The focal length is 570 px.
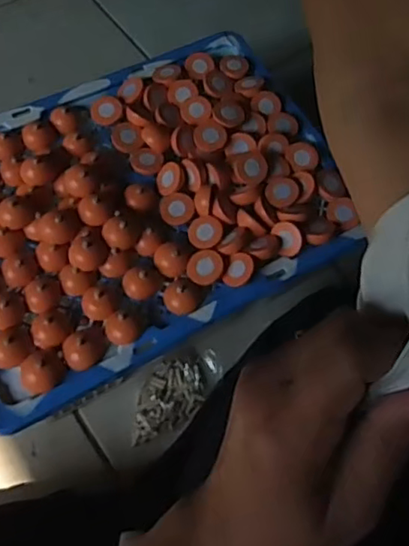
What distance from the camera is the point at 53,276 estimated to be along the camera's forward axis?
621 mm

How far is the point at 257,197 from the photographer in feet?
2.142

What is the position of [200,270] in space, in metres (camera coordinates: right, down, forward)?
(-0.005, -0.006, 0.623)

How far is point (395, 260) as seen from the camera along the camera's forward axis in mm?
215

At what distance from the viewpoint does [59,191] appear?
2.155 feet

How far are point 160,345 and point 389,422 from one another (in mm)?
393

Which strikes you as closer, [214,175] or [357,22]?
[357,22]

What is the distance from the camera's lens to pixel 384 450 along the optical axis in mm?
218

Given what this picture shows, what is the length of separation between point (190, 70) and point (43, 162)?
0.229 metres

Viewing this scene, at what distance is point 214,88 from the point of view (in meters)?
0.723

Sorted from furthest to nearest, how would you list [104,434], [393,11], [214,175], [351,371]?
[104,434], [214,175], [393,11], [351,371]

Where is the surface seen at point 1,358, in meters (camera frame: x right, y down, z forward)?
(-0.197, 0.079, 0.571)

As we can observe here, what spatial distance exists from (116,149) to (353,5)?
1.617 ft

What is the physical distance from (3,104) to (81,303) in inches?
18.64

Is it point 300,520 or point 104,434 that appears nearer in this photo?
point 300,520

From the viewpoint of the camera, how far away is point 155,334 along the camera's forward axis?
594 millimetres

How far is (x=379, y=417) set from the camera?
217mm

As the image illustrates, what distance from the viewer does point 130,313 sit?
1.976 feet

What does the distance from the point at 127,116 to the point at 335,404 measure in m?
0.568

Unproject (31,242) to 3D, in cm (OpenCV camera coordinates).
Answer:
(-19.2, -3.7, 63.2)

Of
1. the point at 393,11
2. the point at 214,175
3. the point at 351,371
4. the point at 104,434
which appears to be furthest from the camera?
the point at 104,434

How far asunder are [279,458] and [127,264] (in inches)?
17.12
